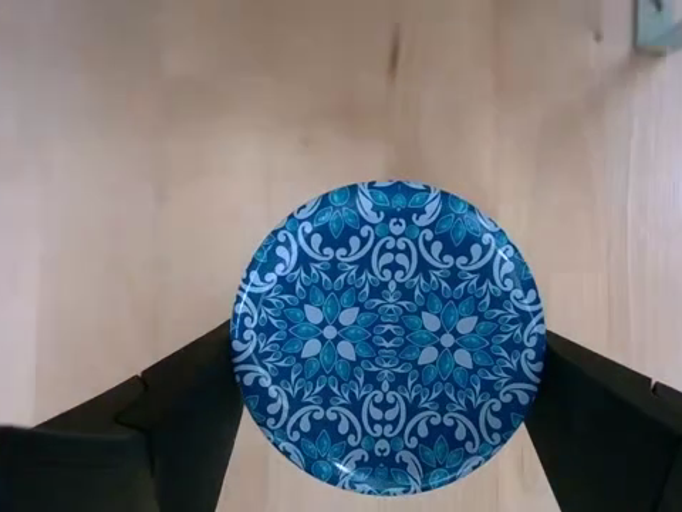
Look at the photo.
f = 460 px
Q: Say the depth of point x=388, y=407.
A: ~8.7 centimetres
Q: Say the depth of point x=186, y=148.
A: ~18.5 centimetres
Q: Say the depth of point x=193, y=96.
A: ~18.7 centimetres
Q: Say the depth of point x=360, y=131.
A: ~19.0 centimetres
